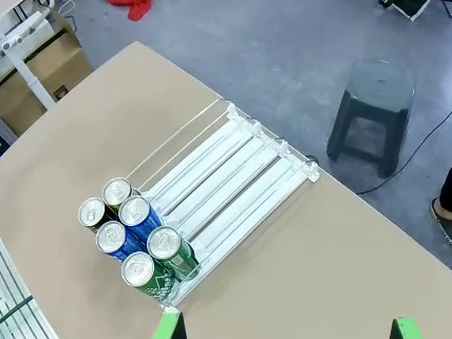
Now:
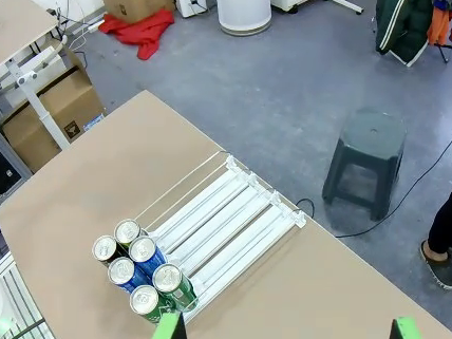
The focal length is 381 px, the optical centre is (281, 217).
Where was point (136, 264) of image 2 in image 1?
[128, 228]
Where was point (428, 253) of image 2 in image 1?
[439, 212]
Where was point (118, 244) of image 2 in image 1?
[107, 206]
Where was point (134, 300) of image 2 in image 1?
[127, 270]
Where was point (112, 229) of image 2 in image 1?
[100, 190]
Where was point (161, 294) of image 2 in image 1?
[157, 261]
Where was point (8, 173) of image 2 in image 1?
out of view
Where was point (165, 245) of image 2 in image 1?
[161, 206]
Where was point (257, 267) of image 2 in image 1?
[266, 227]
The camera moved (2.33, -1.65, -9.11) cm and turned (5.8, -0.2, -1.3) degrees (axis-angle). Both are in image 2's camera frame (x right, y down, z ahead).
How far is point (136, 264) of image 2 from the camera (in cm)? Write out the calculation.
Match in image 1: (128, 228)
Lens distortion: too large to triangulate
Depth by eye ≈ 64.6 cm
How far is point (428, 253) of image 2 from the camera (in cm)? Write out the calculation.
Match in image 1: (439, 212)
Lens distortion: too large to triangulate
Depth by eye ≈ 164.0 cm
